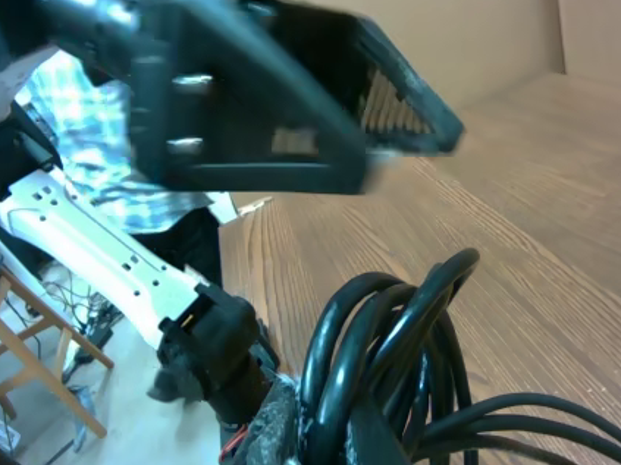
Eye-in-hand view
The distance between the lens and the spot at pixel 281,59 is 142 mm.
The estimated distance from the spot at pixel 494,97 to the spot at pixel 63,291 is 2885 mm.
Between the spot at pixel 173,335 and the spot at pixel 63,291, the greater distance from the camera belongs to the spot at pixel 63,291.
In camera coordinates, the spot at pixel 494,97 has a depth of 1028 mm.
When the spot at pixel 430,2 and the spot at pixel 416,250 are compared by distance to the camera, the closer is the spot at pixel 416,250.
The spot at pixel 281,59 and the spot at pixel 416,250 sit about 566 mm from each other.
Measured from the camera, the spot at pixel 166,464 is 1729 mm away.
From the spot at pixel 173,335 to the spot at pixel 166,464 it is 1550 mm.
